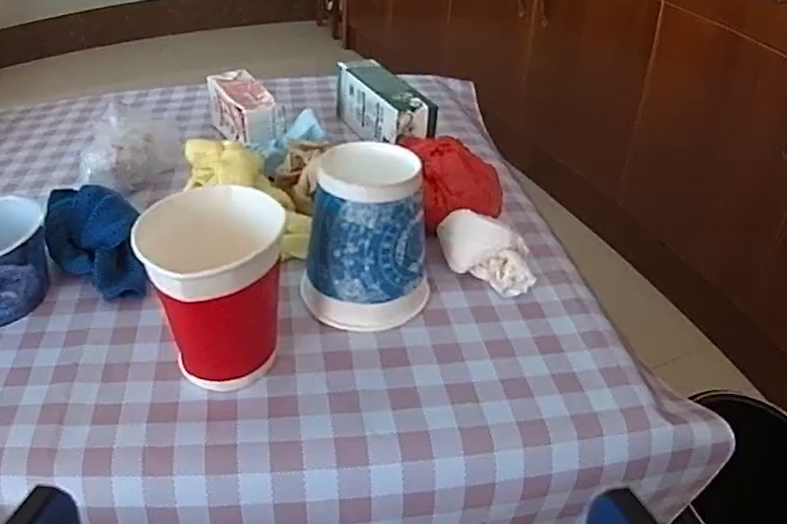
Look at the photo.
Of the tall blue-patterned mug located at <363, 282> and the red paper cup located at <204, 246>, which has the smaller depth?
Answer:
the red paper cup
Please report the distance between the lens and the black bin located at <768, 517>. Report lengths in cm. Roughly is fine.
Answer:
56 cm
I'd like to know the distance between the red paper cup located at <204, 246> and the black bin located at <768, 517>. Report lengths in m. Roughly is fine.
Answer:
0.72 m
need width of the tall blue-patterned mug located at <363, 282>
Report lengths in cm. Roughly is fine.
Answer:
6 cm
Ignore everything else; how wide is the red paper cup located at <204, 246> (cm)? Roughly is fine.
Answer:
6 cm
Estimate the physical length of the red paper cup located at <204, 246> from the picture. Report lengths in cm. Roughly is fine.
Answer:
10 cm
